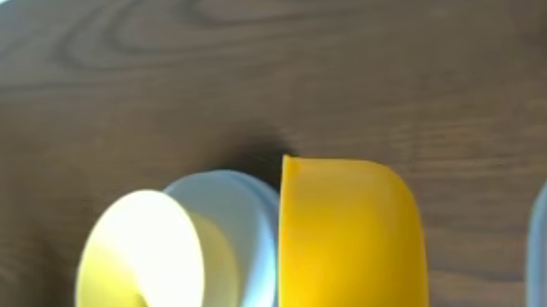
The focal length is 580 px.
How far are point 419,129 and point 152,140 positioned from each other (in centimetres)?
24.1

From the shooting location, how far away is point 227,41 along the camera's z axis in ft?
1.55

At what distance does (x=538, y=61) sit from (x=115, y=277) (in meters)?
0.29

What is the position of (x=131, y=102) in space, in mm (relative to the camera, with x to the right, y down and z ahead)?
(-129, -45, 531)

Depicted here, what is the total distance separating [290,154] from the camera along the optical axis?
406 millimetres

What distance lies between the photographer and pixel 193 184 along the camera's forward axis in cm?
40.2

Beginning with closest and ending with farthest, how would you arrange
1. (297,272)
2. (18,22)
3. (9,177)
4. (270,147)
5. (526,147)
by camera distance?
(297,272)
(526,147)
(270,147)
(9,177)
(18,22)

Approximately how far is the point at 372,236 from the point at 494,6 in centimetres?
27.9

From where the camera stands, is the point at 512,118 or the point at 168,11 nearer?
the point at 512,118

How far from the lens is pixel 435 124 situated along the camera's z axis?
346 millimetres

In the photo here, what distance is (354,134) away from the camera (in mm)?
378

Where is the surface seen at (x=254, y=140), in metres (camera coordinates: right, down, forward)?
(-0.014, -0.009, 0.429)

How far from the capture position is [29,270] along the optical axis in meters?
0.57

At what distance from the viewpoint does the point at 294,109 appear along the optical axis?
41.4cm

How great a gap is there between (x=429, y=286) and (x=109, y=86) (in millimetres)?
367

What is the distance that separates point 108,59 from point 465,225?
1.276ft

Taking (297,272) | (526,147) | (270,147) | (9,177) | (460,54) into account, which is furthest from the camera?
(9,177)

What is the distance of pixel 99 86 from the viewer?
569mm

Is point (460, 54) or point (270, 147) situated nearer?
point (460, 54)

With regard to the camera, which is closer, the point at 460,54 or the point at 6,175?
the point at 460,54

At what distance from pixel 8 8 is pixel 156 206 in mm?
501

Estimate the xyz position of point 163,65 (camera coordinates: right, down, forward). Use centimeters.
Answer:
(-9.6, -7.6, 51.6)

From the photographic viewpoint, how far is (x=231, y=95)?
0.46m
